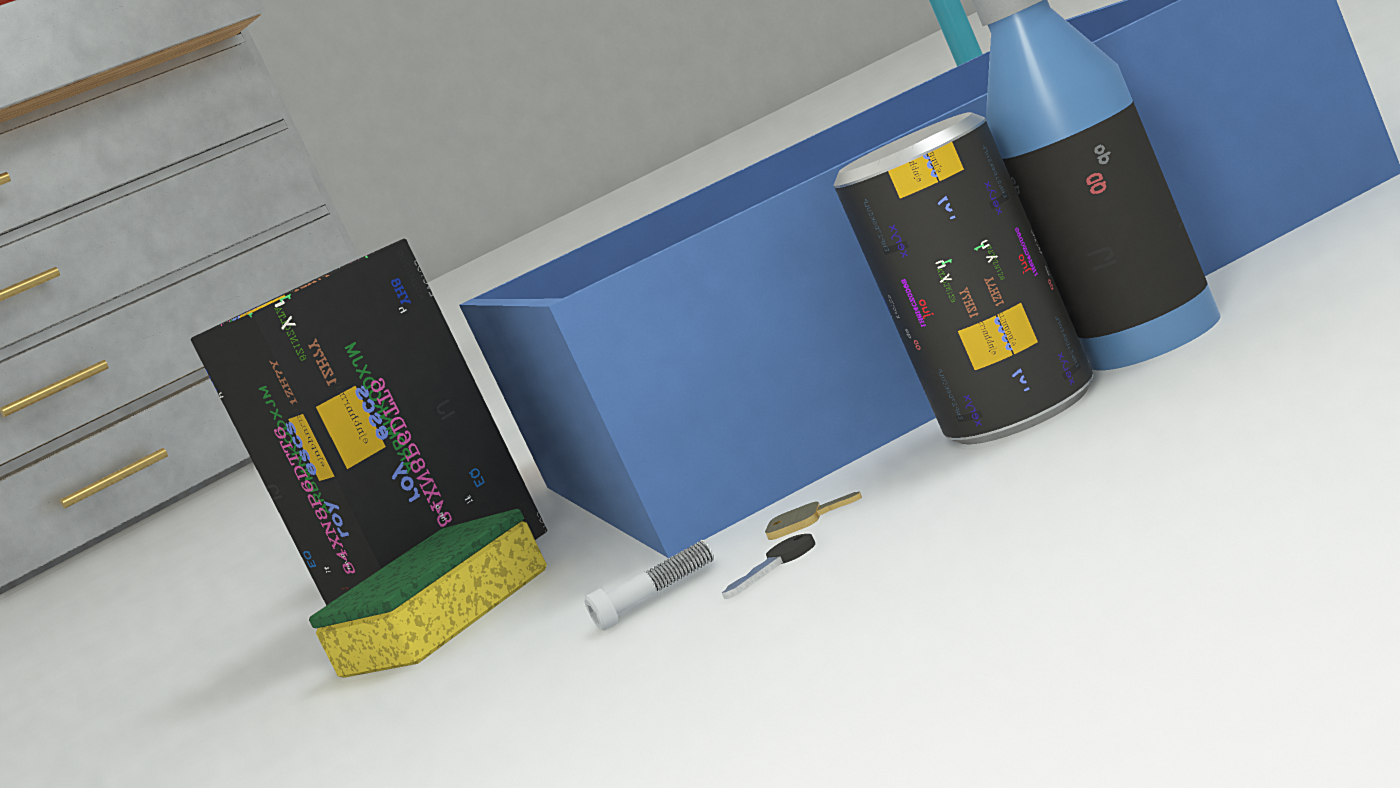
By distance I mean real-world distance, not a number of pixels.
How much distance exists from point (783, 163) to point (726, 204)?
0.04 metres

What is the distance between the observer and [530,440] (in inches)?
40.39

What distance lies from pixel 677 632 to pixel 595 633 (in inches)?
2.32

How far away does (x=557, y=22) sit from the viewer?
4.99 m

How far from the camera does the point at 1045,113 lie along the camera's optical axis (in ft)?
2.34

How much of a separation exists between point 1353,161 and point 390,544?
49.5 centimetres

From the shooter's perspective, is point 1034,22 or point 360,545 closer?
point 1034,22

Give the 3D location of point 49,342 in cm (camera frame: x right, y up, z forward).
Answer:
(-70.1, 5.5, 192.3)

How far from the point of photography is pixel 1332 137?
0.84m

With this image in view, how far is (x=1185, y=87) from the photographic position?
32.30 inches

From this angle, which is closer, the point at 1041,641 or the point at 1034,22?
the point at 1041,641

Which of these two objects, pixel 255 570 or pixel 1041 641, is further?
pixel 255 570

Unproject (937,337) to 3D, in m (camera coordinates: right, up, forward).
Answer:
(0.094, 0.022, 0.709)

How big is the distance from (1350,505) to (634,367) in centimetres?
34.3

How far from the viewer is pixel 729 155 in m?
4.00

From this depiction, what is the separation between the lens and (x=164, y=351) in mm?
1991

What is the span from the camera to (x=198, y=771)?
2.550ft

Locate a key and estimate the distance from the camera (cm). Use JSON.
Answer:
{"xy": [805, 516], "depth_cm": 72.1}
